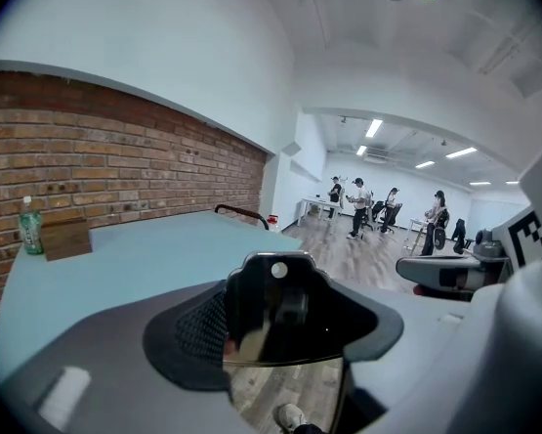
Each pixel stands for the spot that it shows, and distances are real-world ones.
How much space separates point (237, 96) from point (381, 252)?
141.16 inches

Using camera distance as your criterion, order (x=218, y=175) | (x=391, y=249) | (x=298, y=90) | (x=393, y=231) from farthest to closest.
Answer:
(x=393, y=231) → (x=391, y=249) → (x=298, y=90) → (x=218, y=175)

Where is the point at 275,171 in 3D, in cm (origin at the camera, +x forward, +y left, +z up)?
(178.2, -6.0, 57.0)

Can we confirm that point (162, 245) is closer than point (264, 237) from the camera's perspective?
Yes

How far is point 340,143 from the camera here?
4.920 metres

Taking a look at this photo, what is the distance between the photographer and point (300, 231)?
3.369 meters

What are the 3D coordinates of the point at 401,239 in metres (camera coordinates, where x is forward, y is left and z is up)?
(3.770, -4.180, -0.798)

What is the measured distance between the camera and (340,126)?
3.617m

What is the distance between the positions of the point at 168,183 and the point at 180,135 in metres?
0.311

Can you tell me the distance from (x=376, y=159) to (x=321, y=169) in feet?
7.629

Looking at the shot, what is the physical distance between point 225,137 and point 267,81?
754 mm

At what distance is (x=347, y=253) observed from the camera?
2.473 meters

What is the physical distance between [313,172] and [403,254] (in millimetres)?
3117

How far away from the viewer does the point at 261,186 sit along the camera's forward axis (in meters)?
1.857

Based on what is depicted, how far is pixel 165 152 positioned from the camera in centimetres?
71.7

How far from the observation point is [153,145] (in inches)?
25.06

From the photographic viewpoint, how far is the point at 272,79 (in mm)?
1186

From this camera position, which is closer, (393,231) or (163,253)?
(163,253)

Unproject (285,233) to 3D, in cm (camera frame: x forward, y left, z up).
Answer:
(309.4, -30.8, -34.3)

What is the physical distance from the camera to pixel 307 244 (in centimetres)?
265.1

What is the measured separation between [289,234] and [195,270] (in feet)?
8.945

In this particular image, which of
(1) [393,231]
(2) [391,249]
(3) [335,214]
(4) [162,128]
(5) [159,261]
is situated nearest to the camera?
(5) [159,261]

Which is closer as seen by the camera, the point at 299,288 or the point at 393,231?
the point at 299,288
